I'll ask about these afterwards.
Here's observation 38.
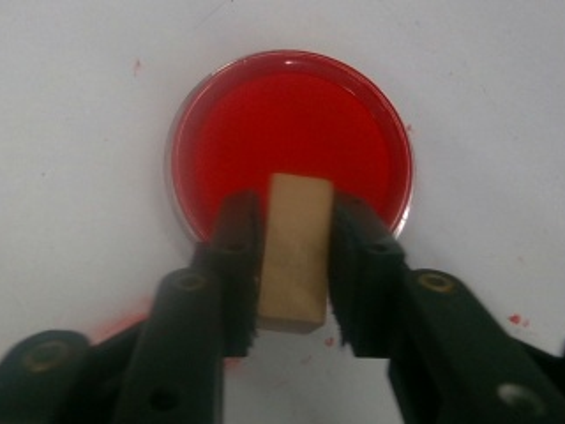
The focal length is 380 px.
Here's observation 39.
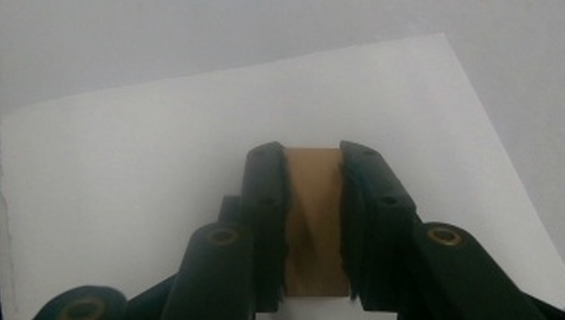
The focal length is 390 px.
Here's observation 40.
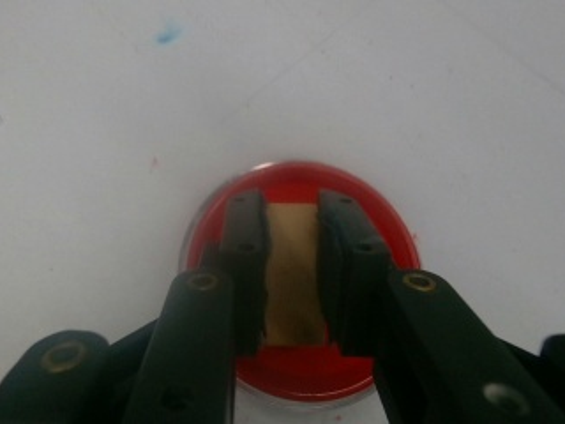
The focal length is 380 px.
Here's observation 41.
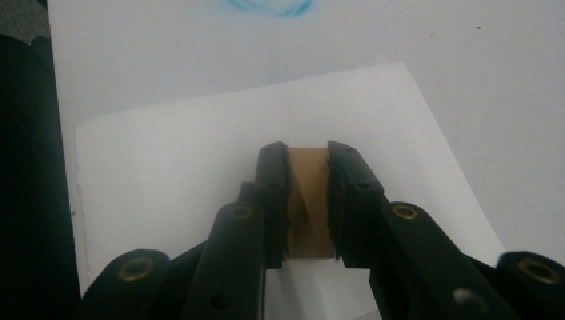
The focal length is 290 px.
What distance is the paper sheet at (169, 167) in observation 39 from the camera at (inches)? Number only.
4.5
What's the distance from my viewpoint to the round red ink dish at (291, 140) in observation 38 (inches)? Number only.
4.9
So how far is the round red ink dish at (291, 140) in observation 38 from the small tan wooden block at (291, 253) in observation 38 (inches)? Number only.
1.8
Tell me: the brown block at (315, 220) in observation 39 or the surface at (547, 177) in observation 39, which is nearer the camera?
brown block at (315, 220) in observation 39
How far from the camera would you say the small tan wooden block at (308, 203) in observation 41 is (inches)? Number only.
3.7
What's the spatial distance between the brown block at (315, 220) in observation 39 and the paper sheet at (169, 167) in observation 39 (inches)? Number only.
1.9
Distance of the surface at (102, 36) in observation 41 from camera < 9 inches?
yes
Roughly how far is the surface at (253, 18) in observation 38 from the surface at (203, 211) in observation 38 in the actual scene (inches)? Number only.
3.2
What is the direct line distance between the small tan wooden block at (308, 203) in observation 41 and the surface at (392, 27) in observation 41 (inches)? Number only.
4.4
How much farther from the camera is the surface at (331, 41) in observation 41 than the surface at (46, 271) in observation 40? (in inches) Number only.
0.9
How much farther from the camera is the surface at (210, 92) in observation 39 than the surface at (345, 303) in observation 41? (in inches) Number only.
0.9
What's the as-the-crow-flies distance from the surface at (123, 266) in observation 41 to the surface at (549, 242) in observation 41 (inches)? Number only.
6.2
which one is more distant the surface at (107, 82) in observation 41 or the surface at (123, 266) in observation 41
surface at (107, 82) in observation 41
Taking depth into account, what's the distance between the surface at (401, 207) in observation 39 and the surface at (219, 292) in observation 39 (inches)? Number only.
1.5
